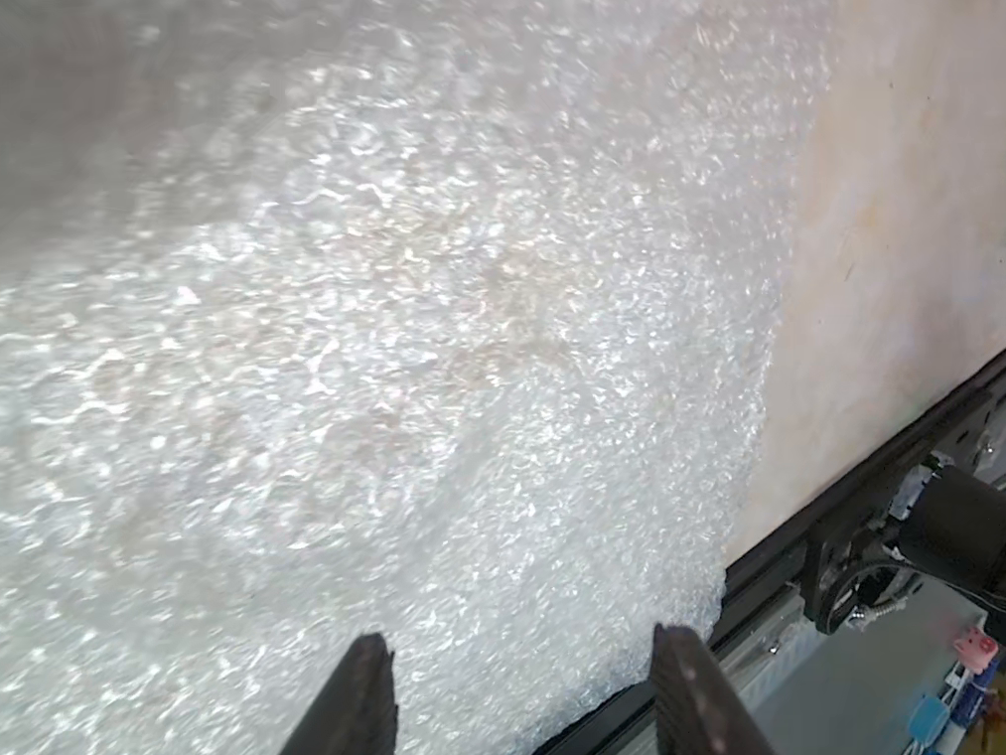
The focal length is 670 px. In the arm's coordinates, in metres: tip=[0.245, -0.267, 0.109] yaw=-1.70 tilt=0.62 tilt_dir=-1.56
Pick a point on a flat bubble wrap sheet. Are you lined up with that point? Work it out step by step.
Flat bubble wrap sheet: pixel (276, 247)
Where the gripper would land, going straight down: (295, 397)
Gap right in the picture ≈ 0.000 m
Gap up in the picture ≈ 0.037 m
Picture right, in the arm's axes = (cos(yaw), sin(yaw)) = (cos(-1.70), sin(-1.70)) = (-0.129, -0.992)
Picture up, in the arm's axes = (-sin(yaw), cos(yaw)) = (0.992, -0.129)
Move = gap right × picture right + gap up × picture up = 0.000 × (-0.129, -0.992) + 0.037 × (0.992, -0.129) = (0.037, -0.005) m
Target = tip + move = (0.245, -0.267) + (0.037, -0.005) = (0.282, -0.272) m
Length of the move = √(0.037² + (-0.005)²) = 0.037 m
Lined up (within 0.02 m)? 0.037 ≥ 0.02, so no
